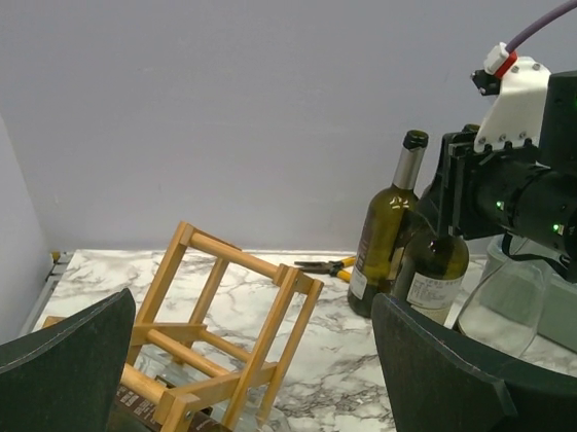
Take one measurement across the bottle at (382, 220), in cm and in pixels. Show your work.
Real span ≈ 5.0 cm
Edge pixels: (367, 216), (402, 226)
Apparent span = √((402 − 367)² + (226 − 216)²) = 36 px
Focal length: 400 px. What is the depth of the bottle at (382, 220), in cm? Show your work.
Distance = focal length × real span ÷ apparent span = 400 × 5.0 ÷ 36 = 55.6 cm
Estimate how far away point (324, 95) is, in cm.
60.7
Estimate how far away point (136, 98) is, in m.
0.593
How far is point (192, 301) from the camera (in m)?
0.648
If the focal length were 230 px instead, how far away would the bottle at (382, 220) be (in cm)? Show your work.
Distance = focal length × real span ÷ apparent span = 230 × 5.0 ÷ 36 = 31.9 cm
